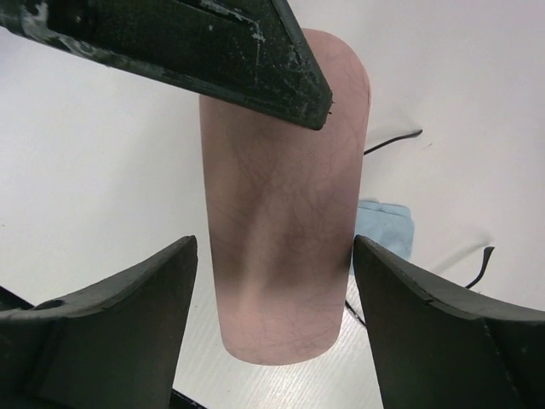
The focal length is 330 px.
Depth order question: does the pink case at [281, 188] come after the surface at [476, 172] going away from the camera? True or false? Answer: false
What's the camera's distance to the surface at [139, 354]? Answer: Roughly 8.7 centimeters.
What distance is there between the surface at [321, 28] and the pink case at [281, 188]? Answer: About 26.1 centimeters.
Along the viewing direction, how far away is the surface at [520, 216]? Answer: 30.9 centimeters, roughly.
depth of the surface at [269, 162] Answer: Close to 11.9 centimeters.
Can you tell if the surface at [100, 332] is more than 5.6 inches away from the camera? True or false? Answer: false
